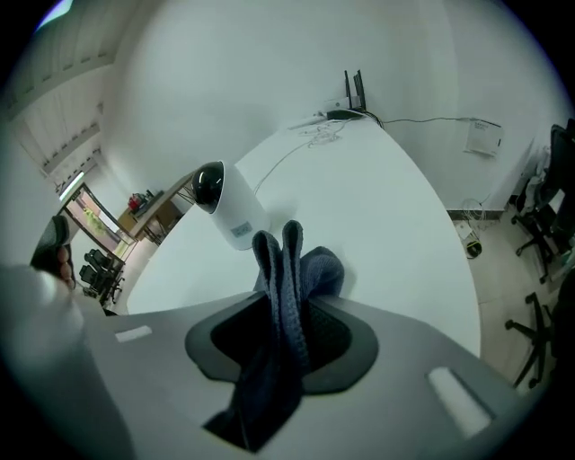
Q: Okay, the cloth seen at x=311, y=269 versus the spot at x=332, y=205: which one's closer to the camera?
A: The cloth seen at x=311, y=269
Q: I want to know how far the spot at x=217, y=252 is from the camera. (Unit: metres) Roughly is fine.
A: 0.18 m
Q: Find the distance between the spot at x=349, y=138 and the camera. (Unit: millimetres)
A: 299 mm
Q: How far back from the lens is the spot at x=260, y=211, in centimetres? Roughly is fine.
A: 17 cm
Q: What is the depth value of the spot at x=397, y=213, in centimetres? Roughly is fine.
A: 12 cm
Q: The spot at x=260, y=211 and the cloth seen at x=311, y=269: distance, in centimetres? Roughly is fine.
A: 10 cm
